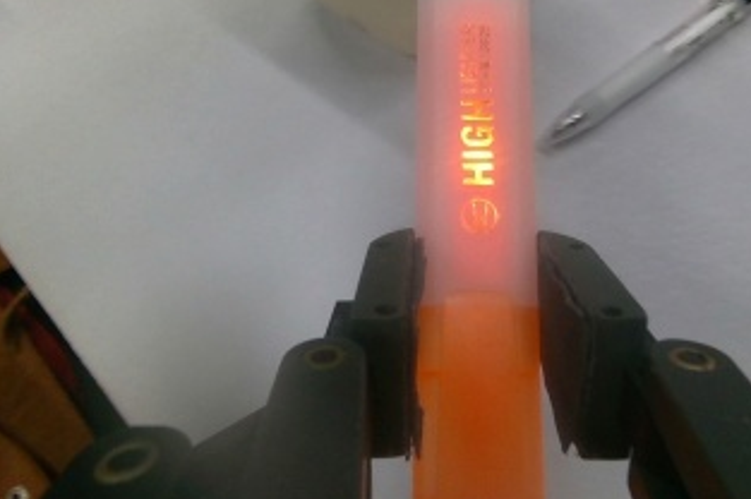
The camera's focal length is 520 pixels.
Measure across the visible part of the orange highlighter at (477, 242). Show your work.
Physical span: about 1.8 cm
Edges: (423, 242), (533, 242)
Span in pixels = 533 - 423 = 110 px
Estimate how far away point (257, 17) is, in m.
0.22
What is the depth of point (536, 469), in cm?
8.0
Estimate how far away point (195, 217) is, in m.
0.19
